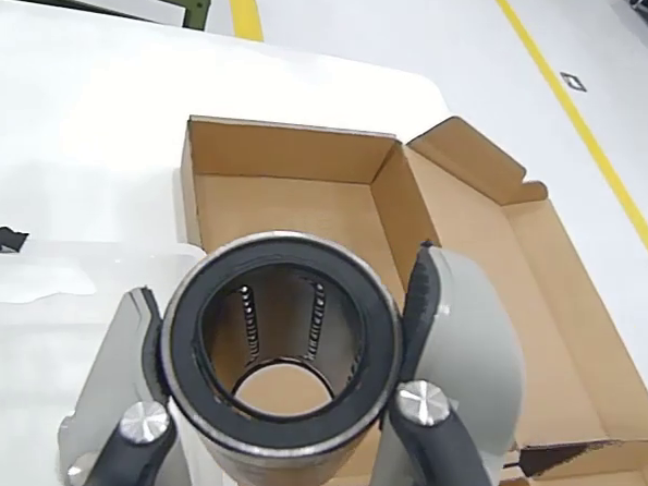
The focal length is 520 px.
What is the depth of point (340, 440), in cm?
10.1
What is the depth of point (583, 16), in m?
2.702
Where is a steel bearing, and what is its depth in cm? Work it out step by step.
Position in the image: (277, 432)
Edge pixels: (195, 267), (364, 436)
Size in the image = sqrt((364 - 195)**2 + (436 - 267)**2) = 239 px
Actual size ~ 5.1 cm
Depth = focal length * actual size / size in the image = 520 * 5.1 / 239 = 11.1 cm
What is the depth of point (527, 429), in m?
0.424
